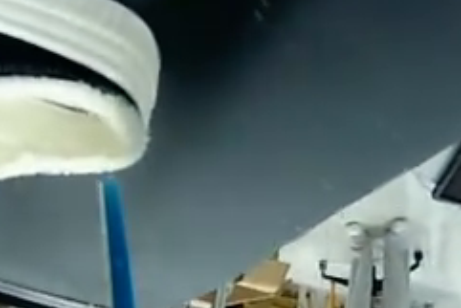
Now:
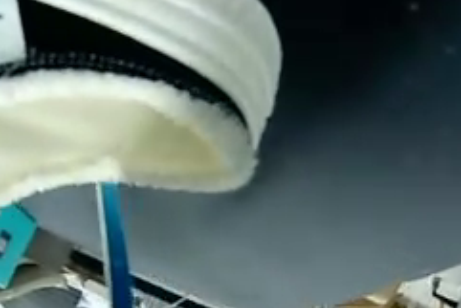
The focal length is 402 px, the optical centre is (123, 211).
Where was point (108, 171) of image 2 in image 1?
[28, 163]
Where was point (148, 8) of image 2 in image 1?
[66, 31]
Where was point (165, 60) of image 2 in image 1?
[80, 67]
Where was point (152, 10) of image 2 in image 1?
[69, 32]
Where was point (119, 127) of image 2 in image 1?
[37, 126]
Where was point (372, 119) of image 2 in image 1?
[233, 103]
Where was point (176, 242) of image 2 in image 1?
[71, 246]
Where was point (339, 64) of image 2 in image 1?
[204, 63]
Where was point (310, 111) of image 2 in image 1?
[184, 103]
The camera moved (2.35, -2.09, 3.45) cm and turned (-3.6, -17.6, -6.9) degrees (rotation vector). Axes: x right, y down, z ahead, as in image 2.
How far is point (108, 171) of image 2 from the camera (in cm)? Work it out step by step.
Match in image 1: (28, 163)
Lens distortion: small
With the camera's turn undone = (28, 163) rotated by (3.6, 17.6, 6.9) degrees = (161, 135)
Shift in x = 161 - 108 = 53 px
Pixels from centre = 161 - 123 = 38 px
Depth = (focal length × move right - pixels from centre × move ahead) / shift = (402 × 2.35 - 38 × 3.45) / 53 = (944.7 - 131.1) / 53 = 813.6 / 53 = 15.4 cm
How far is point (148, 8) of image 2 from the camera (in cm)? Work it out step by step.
Match in image 1: (66, 31)
Lens distortion: too large to triangulate
Depth ≈ 10.1 cm
